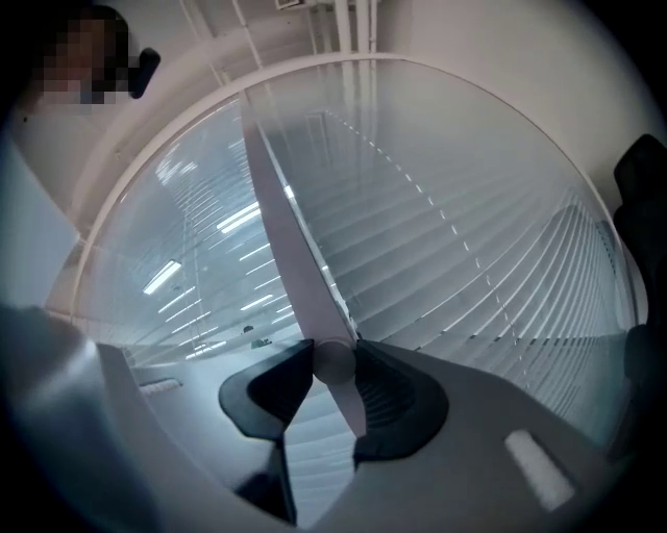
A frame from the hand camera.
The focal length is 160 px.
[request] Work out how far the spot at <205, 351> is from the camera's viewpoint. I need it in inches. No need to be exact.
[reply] I'd say 6 inches.
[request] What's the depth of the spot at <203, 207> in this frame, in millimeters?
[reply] Maybe 233 millimeters.
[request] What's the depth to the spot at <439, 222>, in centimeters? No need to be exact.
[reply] Its depth is about 16 centimeters.
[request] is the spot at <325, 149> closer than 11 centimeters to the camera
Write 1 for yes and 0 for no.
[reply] 0
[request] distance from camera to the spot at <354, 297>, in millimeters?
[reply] The depth is 147 millimeters.
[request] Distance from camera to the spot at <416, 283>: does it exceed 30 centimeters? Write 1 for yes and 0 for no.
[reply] 0
